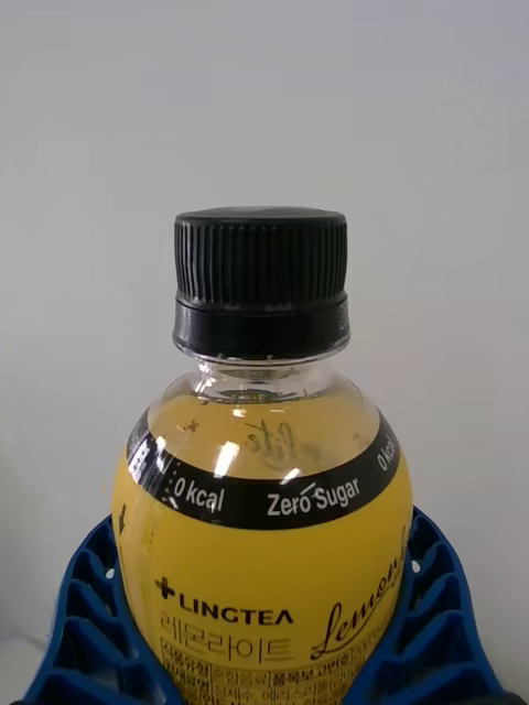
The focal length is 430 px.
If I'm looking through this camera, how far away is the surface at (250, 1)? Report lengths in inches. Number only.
10.6
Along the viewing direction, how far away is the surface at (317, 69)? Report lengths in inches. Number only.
10.3
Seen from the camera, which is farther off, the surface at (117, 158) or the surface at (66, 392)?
surface at (66, 392)
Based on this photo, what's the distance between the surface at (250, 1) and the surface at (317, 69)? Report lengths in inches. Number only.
2.5
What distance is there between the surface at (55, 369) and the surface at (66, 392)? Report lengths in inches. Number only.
0.9
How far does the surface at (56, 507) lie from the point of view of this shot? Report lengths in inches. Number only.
16.7
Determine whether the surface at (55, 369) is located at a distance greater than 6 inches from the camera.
yes
